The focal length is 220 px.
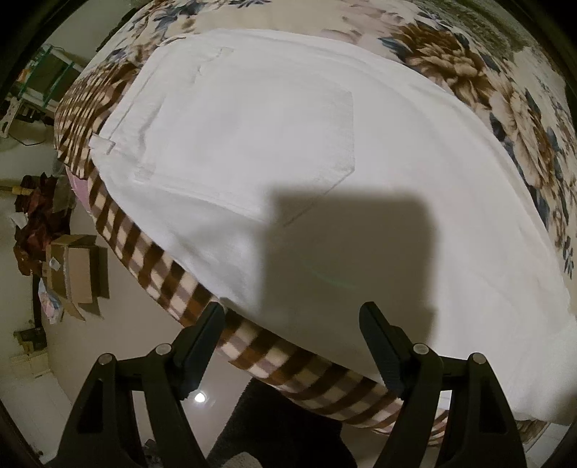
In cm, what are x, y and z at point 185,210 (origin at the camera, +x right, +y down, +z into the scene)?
(-7.7, -2.5, 14.8)

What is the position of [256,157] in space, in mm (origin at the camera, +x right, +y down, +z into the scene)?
(-24, -62, 147)

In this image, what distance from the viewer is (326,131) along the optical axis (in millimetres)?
143

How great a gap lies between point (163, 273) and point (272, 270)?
0.299 ft

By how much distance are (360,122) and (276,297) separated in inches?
5.53

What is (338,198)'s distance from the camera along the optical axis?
14.2 centimetres

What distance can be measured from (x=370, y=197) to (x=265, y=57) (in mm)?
162

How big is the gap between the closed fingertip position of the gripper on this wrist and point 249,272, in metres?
0.035

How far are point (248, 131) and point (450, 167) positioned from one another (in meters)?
0.162

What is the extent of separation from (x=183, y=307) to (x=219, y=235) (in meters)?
0.067

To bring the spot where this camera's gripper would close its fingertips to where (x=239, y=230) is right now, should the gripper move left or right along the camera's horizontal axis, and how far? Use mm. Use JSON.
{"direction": "left", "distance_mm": 34}

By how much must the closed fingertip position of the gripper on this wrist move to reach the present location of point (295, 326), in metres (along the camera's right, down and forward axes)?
(0.003, 0.020, 0.010)

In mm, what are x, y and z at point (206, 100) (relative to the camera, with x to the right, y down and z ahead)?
(-73, -125, 151)

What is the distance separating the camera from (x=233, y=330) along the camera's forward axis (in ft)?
0.484

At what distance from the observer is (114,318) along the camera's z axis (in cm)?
82.8

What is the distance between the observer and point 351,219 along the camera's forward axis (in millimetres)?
141

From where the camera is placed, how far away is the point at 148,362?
6.0 cm

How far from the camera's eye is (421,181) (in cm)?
13.8

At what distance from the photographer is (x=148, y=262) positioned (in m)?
0.158

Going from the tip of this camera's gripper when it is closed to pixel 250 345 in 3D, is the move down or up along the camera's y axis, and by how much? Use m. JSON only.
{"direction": "down", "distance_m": 0.038}

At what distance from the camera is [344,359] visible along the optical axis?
136 mm

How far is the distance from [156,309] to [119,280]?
256 millimetres
